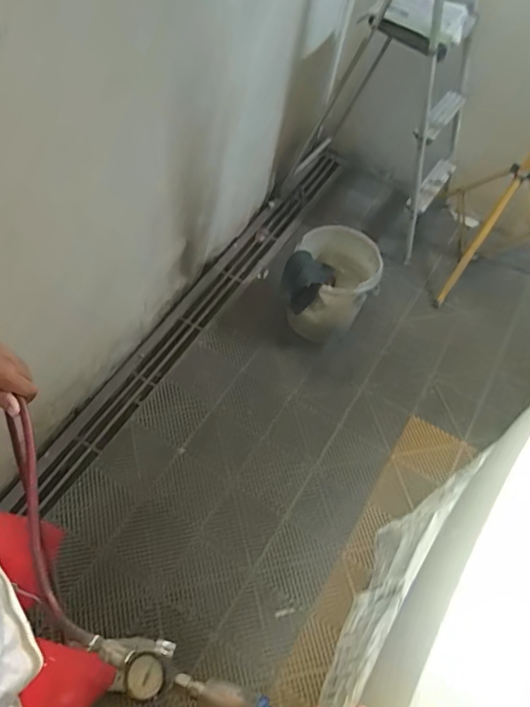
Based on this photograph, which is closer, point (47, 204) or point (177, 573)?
point (47, 204)

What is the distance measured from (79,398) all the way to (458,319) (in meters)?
1.457

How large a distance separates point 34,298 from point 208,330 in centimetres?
79.0

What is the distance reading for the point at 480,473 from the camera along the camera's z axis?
966mm

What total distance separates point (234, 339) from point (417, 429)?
0.741 metres

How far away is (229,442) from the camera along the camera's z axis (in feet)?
5.093

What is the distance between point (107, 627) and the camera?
115.4 cm

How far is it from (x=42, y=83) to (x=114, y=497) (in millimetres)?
1044

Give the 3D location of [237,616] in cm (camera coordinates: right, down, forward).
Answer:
(-7.5, 72.3, 121.0)

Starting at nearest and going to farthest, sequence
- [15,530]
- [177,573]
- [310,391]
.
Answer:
[15,530] < [177,573] < [310,391]

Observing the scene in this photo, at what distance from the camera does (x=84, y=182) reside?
97.4 cm

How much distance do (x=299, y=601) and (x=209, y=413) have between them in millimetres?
671

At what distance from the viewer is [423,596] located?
77.7 cm

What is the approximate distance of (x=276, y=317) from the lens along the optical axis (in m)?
1.817

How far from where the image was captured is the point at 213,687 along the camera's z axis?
389 millimetres

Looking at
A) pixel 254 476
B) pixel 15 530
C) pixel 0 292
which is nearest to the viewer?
pixel 15 530

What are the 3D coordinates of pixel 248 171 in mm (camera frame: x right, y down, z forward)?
(-65, -624, 1767)

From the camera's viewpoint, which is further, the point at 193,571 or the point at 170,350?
the point at 170,350

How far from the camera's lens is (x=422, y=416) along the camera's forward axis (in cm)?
172.2

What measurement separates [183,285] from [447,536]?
1328mm

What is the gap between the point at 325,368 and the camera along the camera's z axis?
1.724 metres

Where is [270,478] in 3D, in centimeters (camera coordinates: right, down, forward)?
(1.7, 40.4, 147.4)

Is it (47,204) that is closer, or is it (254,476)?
(47,204)
